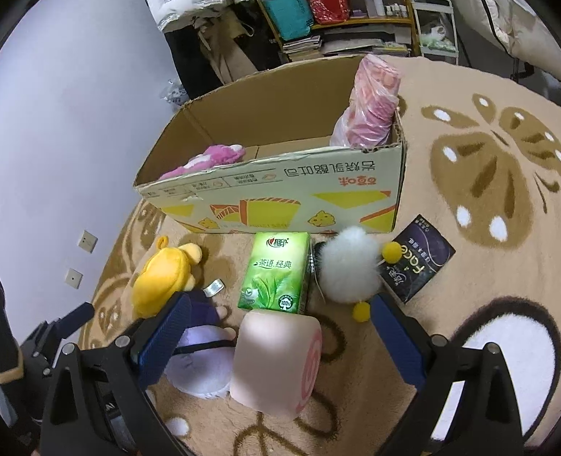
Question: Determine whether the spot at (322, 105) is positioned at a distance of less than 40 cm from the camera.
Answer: yes

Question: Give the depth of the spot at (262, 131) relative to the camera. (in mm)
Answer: Depth: 285 mm.

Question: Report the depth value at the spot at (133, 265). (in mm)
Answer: It's roughly 322 mm from the lens.

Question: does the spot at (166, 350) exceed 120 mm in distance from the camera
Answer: no

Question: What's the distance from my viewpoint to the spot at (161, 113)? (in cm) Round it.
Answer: It's about 101 cm away.

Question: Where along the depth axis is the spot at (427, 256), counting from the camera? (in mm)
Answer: 149 mm from the camera.

